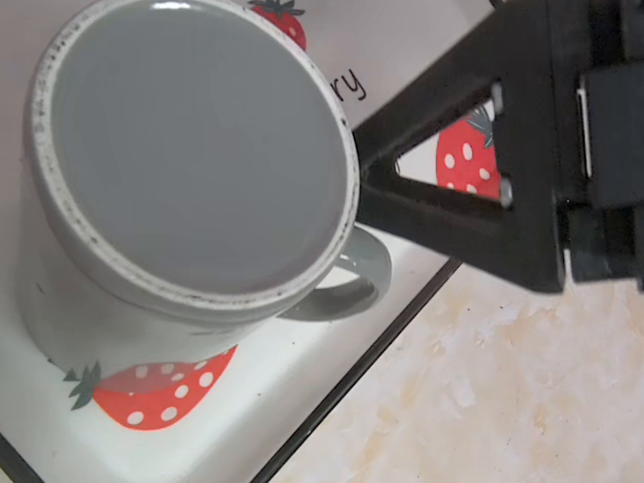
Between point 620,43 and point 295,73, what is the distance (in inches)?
3.11

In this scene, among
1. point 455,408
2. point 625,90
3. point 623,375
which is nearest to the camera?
point 625,90

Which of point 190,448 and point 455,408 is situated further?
point 455,408

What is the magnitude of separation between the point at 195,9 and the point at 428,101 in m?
0.06

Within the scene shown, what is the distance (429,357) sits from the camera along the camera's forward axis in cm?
29.1

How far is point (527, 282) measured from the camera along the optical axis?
0.478ft

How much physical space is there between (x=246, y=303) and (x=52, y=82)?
0.06 meters

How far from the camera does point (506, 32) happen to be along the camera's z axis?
0.14 meters

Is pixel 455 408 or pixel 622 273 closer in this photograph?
pixel 622 273

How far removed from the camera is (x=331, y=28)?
323 mm

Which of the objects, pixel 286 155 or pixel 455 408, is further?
pixel 455 408

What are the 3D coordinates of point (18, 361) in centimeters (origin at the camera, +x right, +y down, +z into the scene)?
(-10.5, 4.0, 20.8)

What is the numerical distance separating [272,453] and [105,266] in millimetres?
143

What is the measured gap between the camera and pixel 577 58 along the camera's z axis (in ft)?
0.43

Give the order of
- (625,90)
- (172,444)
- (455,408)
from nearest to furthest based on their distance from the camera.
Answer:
1. (625,90)
2. (172,444)
3. (455,408)

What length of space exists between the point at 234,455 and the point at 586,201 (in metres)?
0.16

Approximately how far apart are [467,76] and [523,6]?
20mm

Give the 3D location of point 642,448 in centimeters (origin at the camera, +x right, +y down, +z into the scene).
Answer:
(20.5, 12.3, 34.3)

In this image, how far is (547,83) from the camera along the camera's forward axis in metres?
0.13

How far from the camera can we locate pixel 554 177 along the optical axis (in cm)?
13.7

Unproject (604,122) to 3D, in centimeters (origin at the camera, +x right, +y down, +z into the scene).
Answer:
(6.2, -2.4, 12.4)

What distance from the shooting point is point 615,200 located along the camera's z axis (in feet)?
0.41

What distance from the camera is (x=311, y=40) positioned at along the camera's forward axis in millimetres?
314
